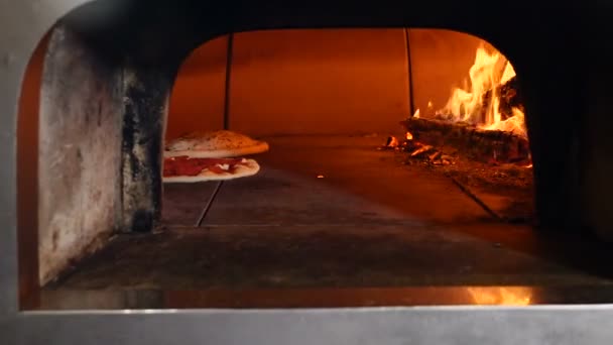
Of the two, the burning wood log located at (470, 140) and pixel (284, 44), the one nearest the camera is the burning wood log located at (470, 140).
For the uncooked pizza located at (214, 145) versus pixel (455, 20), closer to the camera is pixel (455, 20).
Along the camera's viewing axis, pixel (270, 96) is 3.3 metres out.
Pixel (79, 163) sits 1.8 metres from the camera.
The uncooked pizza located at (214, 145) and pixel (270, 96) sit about 0.5 metres from each other.
